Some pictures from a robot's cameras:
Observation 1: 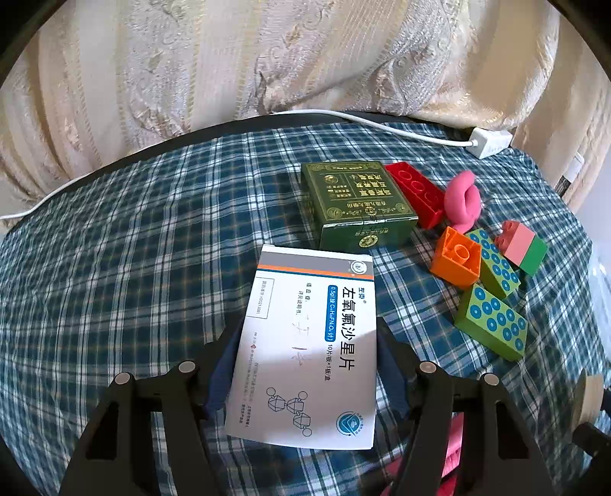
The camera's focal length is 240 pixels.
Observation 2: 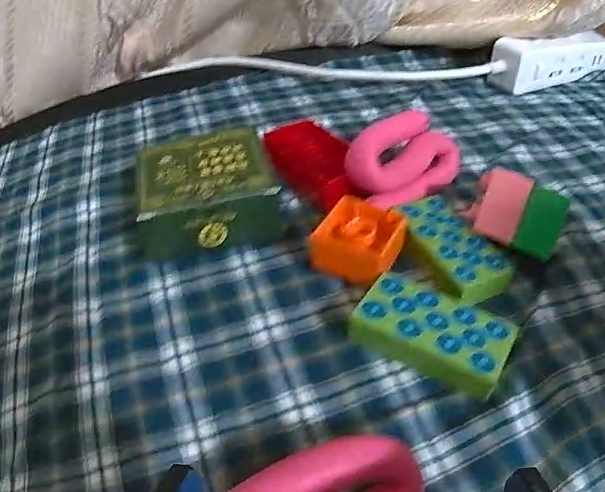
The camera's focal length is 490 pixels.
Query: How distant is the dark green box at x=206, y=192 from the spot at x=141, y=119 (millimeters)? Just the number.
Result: 168
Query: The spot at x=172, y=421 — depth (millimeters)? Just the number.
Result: 167
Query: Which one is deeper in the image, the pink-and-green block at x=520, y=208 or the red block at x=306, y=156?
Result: red block
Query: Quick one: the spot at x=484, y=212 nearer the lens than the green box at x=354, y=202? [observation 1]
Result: nope
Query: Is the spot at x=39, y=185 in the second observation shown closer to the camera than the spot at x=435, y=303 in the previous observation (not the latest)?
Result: nope
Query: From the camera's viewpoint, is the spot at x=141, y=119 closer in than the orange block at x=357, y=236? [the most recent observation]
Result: nope
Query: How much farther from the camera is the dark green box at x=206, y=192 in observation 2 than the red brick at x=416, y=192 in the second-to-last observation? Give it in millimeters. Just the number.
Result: 50
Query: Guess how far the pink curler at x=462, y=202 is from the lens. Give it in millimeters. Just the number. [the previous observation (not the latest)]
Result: 142
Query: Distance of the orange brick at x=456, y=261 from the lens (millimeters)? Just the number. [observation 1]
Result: 126
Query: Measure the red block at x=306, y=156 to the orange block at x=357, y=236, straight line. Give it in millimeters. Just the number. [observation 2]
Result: 69
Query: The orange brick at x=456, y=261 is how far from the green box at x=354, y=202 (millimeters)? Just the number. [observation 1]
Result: 76
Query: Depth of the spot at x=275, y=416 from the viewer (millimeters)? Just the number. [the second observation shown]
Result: 168
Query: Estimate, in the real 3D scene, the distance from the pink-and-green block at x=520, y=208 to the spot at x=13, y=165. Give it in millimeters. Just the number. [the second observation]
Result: 336
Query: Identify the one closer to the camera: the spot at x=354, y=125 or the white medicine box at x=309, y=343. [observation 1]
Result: white medicine box at x=309, y=343
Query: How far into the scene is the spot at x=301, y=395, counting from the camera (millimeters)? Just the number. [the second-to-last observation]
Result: 85
